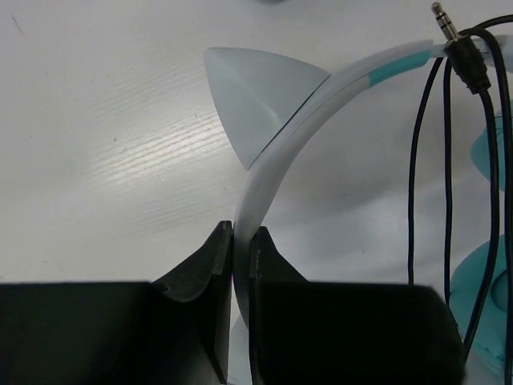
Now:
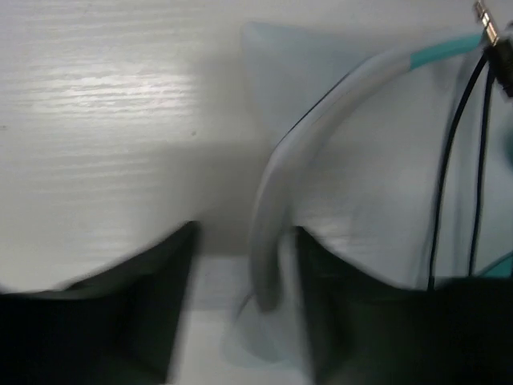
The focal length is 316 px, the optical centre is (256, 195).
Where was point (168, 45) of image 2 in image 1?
[167, 81]
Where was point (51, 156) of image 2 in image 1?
[132, 149]
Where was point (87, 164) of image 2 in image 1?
[148, 148]
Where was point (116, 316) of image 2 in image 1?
on the gripper
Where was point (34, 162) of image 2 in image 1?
[126, 154]
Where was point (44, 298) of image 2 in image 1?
on the gripper
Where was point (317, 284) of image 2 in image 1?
on the gripper
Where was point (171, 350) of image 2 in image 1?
on the gripper
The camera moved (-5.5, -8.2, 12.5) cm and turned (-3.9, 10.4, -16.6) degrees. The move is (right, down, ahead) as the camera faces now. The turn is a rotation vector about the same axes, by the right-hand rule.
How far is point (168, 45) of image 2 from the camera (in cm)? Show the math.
Same point in image 1: (167, 81)
Lens distortion: small
Without the rotation = (167, 81) rotated by (3.9, -10.4, 16.6) degrees = (142, 17)
Parallax in y = 17 - 45 = -28 px
Pixels from centre = 17 - 195 = -178 px
Depth = (focal length · move down - pixels from centre · move ahead) / parallax = (316 · (-8.2) - (-178) · 12.5) / (-28) = (-2591.2 - (-2225)) / (-28) = -366.2 / (-28) = 13.1 cm
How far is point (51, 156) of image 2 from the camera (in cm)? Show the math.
Same point in image 1: (132, 149)
Lens distortion: small
Without the rotation = (132, 149) rotated by (3.9, -10.4, 16.6) degrees = (82, 76)
Parallax in y = 76 - 156 = -80 px
Pixels from centre = 76 - 195 = -119 px
Depth = (focal length · move down - pixels from centre · move ahead) / parallax = (316 · (-8.2) - (-119) · 12.5) / (-80) = (-2591.2 - (-1487.5)) / (-80) = -1103.7 / (-80) = 13.8 cm
